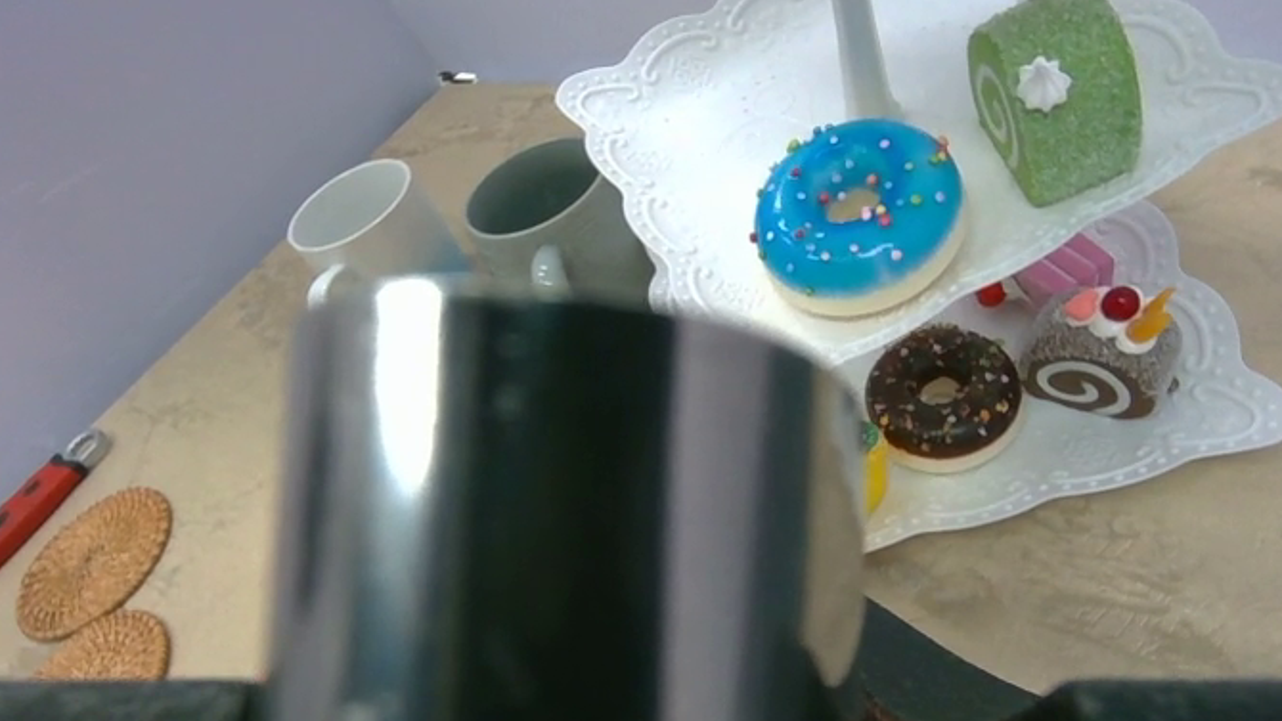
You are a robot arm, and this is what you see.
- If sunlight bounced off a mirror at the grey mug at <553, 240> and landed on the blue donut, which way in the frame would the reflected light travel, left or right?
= right
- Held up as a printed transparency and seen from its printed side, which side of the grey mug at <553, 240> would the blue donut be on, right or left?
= right
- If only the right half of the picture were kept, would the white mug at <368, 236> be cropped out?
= yes
